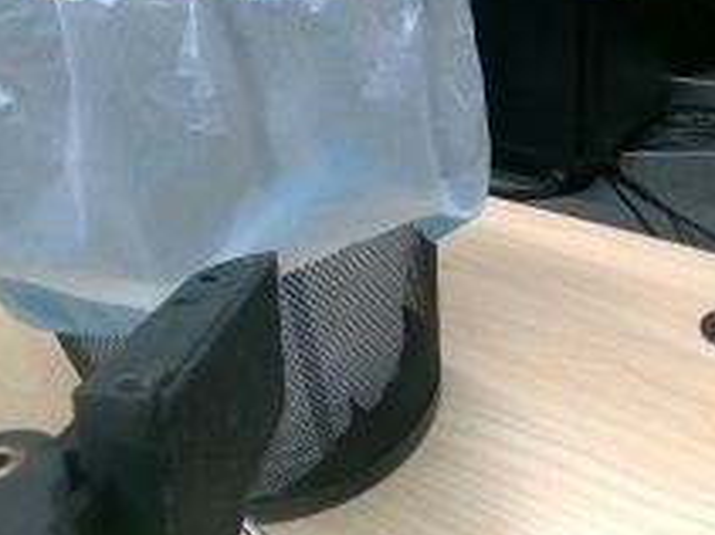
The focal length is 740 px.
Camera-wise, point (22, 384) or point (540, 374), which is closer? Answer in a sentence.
Point (540, 374) is closer to the camera.
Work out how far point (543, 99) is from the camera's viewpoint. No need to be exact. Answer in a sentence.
I'd say 1822 mm.
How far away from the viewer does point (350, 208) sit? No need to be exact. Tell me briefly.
Roughly 264 mm.
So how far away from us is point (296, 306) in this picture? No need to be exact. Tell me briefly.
325 mm, roughly.
